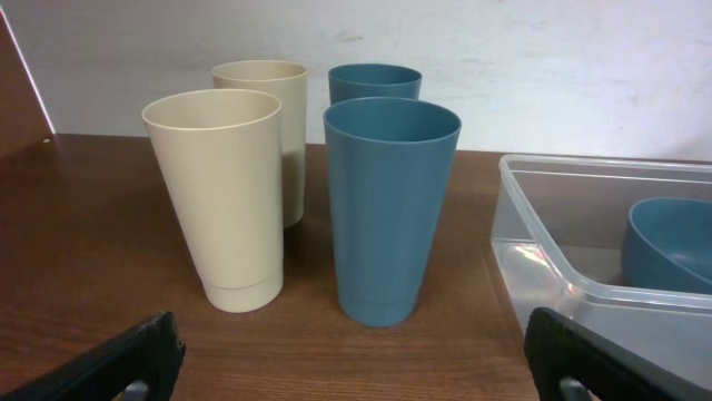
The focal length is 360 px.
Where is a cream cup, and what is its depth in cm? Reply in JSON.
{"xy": [223, 201], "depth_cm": 24.1}
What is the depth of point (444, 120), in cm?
25.2
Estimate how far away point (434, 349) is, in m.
0.28
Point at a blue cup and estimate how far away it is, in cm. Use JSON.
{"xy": [388, 206], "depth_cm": 22.6}
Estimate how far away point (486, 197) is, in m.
0.48
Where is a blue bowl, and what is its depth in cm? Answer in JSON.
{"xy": [675, 238], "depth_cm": 35.8}
